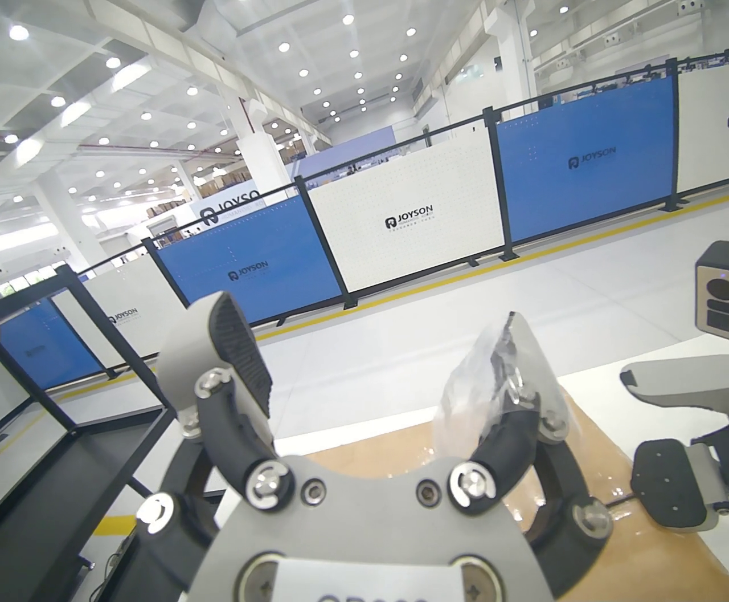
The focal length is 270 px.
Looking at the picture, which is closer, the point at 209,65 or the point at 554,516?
the point at 554,516

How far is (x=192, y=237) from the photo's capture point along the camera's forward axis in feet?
7.462

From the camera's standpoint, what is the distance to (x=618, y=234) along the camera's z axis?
6.988ft

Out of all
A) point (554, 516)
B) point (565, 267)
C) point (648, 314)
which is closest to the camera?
point (554, 516)

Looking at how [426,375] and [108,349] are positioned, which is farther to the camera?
[108,349]

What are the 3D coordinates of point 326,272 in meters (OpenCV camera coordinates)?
(-0.399, -0.262, 2.447)

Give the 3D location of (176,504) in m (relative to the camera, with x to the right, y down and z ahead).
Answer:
(-0.048, 0.050, 0.062)

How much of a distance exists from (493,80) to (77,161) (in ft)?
21.143

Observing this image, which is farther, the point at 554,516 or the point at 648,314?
the point at 648,314

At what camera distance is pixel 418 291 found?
2.398m

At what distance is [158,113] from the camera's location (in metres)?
3.682

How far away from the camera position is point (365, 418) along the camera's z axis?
4.470 feet

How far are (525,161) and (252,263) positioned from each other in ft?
7.847

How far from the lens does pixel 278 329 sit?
2.631 meters

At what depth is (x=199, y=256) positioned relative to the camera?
2.352m

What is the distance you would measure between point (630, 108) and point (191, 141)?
5935mm

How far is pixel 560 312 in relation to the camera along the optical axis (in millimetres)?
1577

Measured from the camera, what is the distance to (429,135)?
2.038 meters

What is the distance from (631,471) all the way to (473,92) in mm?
5796

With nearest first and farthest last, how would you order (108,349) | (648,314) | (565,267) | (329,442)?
(329,442) → (648,314) → (565,267) → (108,349)

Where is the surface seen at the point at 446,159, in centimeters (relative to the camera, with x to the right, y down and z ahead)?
(56.6, -107.3, 204.3)

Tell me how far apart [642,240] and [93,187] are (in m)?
6.982

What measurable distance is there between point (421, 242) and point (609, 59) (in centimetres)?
395.1
